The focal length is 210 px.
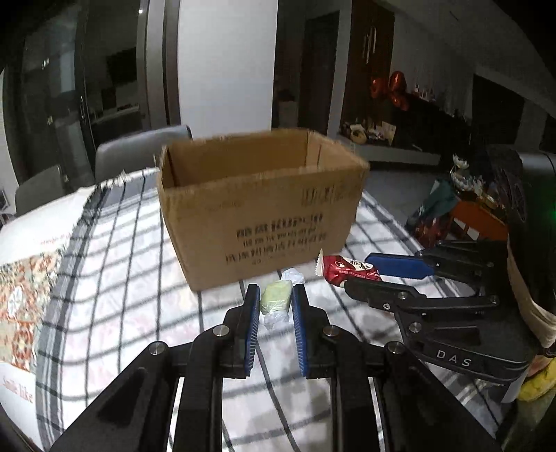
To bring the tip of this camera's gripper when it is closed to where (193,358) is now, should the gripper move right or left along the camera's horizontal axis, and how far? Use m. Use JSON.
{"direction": "left", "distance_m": 0.028}

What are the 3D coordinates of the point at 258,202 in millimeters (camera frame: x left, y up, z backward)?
(16, 32, -199)

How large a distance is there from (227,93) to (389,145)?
6.500 feet

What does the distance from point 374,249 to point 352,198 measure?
13.3cm

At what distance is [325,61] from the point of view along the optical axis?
2.048 metres

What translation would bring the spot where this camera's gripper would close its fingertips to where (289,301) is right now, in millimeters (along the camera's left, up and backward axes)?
(-9, -6, 0)

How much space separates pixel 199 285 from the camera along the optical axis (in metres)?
0.248

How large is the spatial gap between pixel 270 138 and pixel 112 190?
1.556ft

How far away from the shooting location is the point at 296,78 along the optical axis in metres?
2.778

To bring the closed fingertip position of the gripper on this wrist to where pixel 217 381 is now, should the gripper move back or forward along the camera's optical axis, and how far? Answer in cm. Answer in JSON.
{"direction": "back", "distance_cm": 7.4}

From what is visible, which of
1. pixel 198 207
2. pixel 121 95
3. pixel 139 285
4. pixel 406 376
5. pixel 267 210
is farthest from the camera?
pixel 121 95

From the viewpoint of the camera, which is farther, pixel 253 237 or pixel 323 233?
pixel 323 233

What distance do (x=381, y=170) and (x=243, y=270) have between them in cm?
271.9

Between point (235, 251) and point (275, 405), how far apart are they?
0.171 meters

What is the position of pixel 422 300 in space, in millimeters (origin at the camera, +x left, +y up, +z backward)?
(-84, -36, -97)

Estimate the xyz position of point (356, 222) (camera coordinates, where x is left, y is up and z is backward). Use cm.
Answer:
(-15.5, 2.7, -38.7)

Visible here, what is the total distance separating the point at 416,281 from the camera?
0.283 m

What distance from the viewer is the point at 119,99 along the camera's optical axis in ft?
7.169

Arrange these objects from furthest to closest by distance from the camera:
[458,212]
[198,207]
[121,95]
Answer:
[121,95] > [458,212] > [198,207]

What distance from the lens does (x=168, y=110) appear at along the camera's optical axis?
1.028m

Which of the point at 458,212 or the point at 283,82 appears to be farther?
the point at 283,82

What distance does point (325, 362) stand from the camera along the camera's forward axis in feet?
0.219

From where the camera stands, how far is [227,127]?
1217 millimetres

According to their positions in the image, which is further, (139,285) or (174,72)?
(174,72)

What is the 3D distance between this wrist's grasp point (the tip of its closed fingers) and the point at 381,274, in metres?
0.094

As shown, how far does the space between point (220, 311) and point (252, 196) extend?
0.474 ft

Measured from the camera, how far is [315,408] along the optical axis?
0.161 metres
